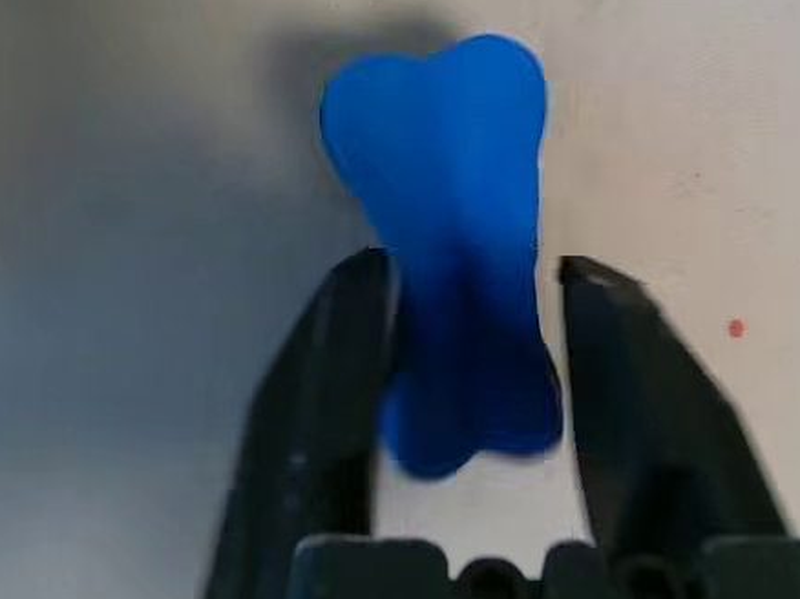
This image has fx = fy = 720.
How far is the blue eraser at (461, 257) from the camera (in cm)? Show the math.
Real span ≈ 6.4 cm
Edge pixels: (424, 59), (497, 450)
Span in the image = √((497 - 424)² + (450 - 59)²) = 398 px
Distance from the camera = focal length · real span / span in the image = 720 · 6.4 / 398 = 11.6 cm
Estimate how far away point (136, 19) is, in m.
0.134
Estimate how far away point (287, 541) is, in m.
0.067
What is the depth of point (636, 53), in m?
0.136
